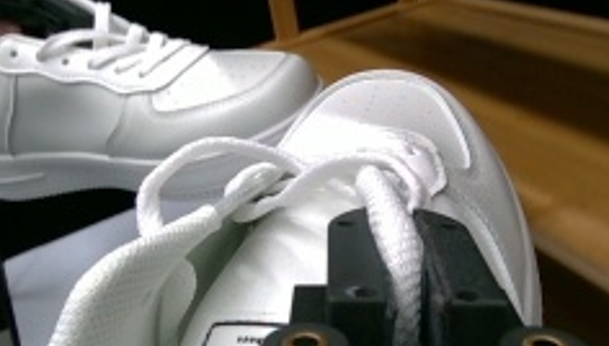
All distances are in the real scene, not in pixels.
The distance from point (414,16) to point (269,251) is 412 millimeters.
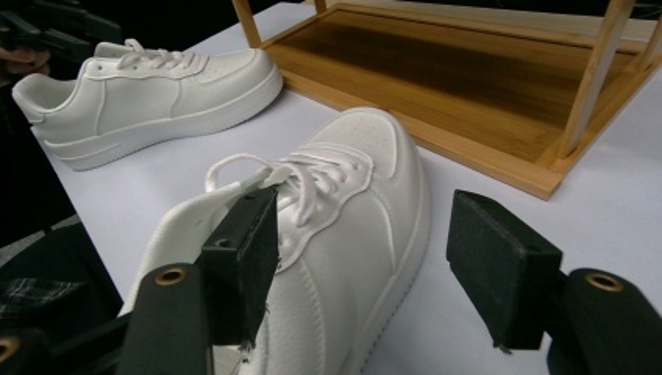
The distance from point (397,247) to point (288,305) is 84 millimeters.
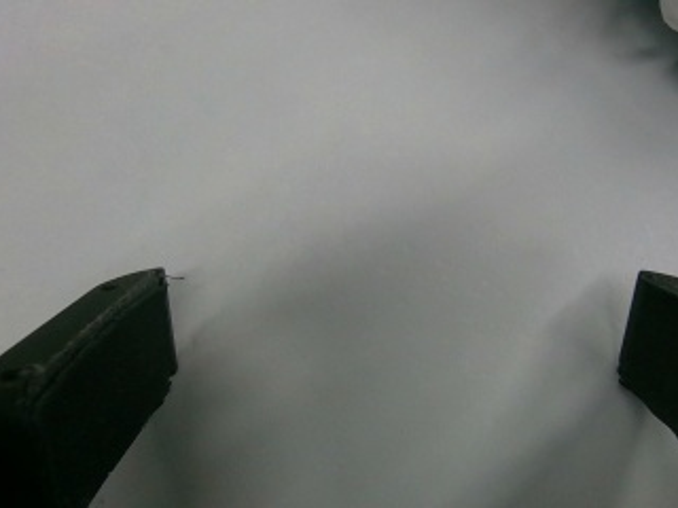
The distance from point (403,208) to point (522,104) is 51 millimeters.
